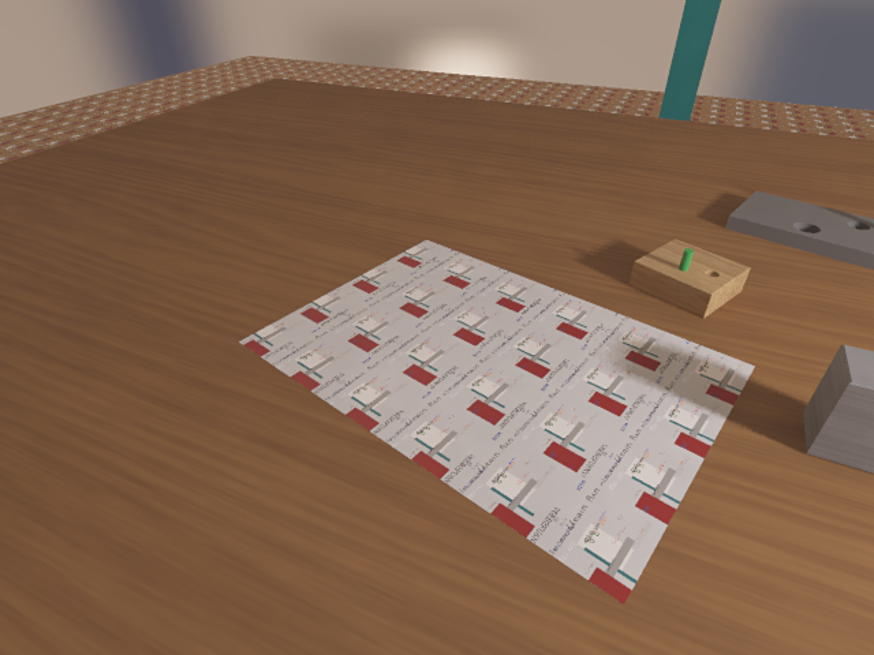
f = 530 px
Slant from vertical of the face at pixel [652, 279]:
0°
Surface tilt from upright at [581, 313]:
90°
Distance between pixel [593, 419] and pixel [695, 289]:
0.155 m
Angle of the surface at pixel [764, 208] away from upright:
90°
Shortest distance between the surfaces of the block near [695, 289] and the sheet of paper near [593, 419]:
0.035 m
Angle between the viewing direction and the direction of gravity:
54°
